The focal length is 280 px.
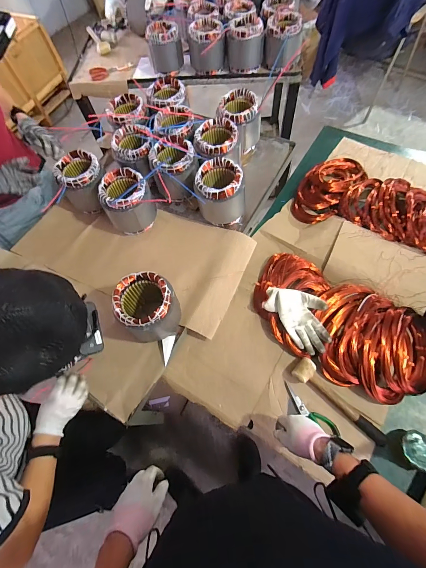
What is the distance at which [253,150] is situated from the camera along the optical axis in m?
1.123

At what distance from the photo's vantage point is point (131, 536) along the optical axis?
466 mm

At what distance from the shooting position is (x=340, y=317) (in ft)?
2.804

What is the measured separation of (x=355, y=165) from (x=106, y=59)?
1.474m

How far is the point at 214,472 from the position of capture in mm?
1407

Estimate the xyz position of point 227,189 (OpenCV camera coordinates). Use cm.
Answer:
(4.1, -27.8, 83.6)

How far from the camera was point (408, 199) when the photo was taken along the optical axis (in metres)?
0.987

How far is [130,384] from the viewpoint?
2.511 feet

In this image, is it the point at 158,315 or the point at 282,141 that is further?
the point at 282,141

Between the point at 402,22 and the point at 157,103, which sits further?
the point at 402,22

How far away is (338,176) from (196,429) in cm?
133.2

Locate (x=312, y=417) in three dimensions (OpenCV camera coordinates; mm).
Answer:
(256, 343, 726)

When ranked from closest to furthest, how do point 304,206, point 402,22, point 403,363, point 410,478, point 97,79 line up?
1. point 410,478
2. point 403,363
3. point 304,206
4. point 97,79
5. point 402,22

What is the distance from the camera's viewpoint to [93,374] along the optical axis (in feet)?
2.649

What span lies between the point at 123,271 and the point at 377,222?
34.37 inches

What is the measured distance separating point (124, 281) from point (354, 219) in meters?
0.800

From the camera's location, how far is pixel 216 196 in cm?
83.4

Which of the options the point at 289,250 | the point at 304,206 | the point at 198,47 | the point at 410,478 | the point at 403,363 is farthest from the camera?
the point at 198,47

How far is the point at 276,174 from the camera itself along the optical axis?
105.2cm

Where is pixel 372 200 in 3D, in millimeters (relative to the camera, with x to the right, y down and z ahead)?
(559, -294, 991)

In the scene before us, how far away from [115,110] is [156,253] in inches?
24.33

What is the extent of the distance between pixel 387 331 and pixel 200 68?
1.408 m

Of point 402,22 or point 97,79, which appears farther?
point 402,22
